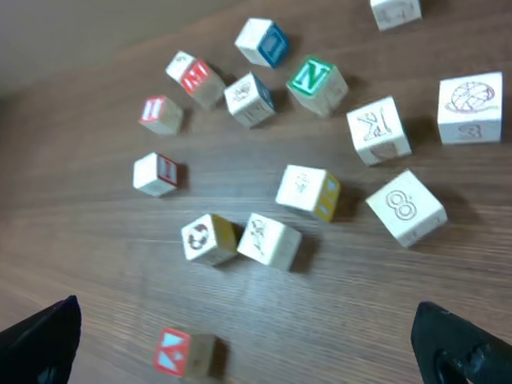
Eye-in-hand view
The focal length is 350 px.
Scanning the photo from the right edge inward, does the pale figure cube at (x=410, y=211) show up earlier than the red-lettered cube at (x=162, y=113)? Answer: yes
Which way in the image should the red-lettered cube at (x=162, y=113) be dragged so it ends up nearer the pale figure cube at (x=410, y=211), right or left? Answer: right
